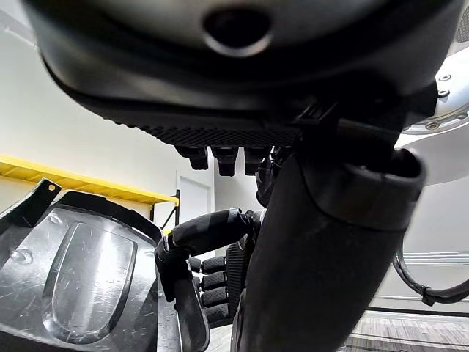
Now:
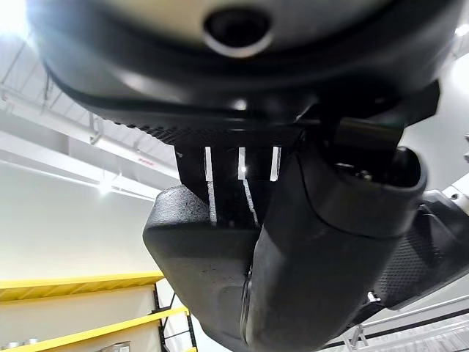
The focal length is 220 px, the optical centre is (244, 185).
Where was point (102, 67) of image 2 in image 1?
on the gripper
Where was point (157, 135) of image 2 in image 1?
on the gripper
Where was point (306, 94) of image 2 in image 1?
on the gripper
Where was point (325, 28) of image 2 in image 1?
on the gripper
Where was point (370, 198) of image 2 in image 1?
on the gripper
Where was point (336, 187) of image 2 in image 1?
on the gripper
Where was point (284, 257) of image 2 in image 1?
on the gripper
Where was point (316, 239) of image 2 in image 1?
on the gripper
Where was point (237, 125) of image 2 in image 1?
on the gripper
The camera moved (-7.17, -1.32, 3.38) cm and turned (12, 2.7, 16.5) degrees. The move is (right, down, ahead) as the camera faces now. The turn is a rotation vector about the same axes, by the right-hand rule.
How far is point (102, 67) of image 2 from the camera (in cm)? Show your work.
Match in image 1: it moves with the camera, so can't triangulate
Depth ≈ 5.0 cm
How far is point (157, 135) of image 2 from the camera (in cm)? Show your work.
Match in image 1: it moves with the camera, so can't triangulate
Depth ≈ 7.1 cm
